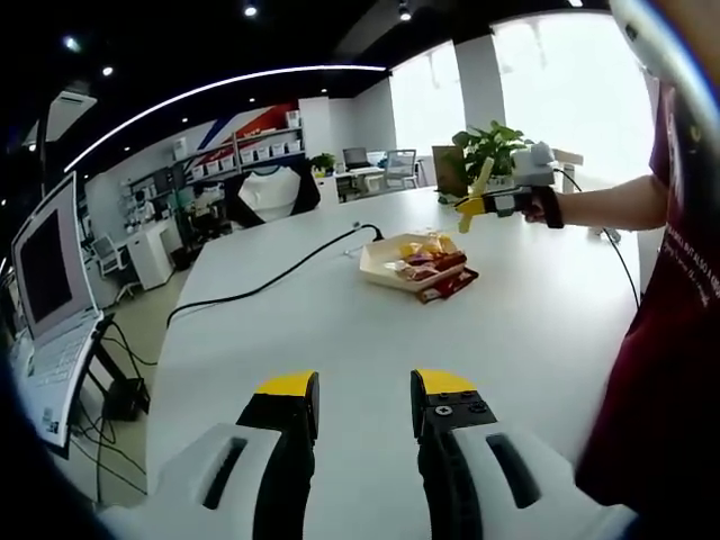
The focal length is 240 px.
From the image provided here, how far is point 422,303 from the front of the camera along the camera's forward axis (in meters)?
0.36

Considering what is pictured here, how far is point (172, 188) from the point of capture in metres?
2.41

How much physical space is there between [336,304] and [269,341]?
0.13 metres

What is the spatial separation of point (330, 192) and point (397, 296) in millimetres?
2566

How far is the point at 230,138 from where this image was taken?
12.177ft

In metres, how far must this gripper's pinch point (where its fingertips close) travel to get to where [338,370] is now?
0.16

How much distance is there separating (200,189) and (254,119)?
1.80 metres

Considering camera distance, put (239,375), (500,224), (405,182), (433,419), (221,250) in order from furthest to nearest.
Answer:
(405,182)
(221,250)
(500,224)
(239,375)
(433,419)

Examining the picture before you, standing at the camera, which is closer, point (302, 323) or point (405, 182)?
point (302, 323)

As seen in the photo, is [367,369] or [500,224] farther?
[500,224]

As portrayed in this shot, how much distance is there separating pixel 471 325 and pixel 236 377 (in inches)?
12.91

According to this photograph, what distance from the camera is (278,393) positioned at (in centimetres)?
8.6

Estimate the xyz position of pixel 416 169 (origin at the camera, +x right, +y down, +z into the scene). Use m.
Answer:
(0.661, -1.302, 2.905)

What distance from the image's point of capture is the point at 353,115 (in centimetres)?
450.3

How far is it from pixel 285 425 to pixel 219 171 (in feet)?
16.23

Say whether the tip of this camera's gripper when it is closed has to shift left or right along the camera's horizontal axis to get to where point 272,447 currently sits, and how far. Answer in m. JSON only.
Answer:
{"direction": "left", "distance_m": 0.025}

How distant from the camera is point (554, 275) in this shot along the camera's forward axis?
1.226 feet

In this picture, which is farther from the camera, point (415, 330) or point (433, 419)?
point (415, 330)

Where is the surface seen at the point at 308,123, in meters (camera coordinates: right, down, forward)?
(-1.181, -2.933, 4.072)

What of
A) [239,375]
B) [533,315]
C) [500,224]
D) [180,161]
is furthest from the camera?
[180,161]

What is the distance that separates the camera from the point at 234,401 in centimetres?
22.0

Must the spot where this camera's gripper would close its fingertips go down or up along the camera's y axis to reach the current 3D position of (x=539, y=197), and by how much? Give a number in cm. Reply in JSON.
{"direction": "up", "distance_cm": 16.2}

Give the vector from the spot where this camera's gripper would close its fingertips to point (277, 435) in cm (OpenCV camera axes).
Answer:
(-2.5, 0.2, -6.8)

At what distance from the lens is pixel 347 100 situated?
4.32 m

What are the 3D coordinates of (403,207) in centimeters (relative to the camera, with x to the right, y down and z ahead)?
(14.6, -24.0, 92.2)

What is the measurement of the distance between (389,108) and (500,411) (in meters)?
4.52

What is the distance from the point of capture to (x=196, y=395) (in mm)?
219
